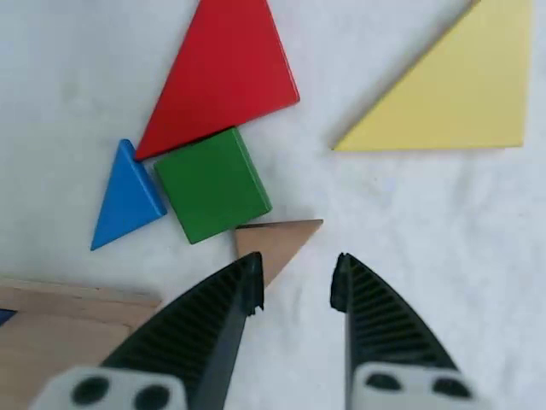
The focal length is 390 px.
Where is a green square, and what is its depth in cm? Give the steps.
Location: (214, 183)
Edges: (193, 144), (231, 228)
Apparent size = √((231 - 193)² + (228 - 144)²) = 92 px
True size ≈ 3.7 cm
Depth = focal length × true size / apparent size = 390 × 3.7 / 92 = 15.7 cm
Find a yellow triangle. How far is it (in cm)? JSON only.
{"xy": [461, 95], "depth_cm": 14.0}
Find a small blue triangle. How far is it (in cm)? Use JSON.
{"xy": [126, 195], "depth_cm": 15.5}
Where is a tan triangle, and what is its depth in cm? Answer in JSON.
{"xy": [271, 243], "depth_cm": 15.6}
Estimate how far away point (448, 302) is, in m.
0.164
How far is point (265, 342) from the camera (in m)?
0.174
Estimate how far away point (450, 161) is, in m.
0.152
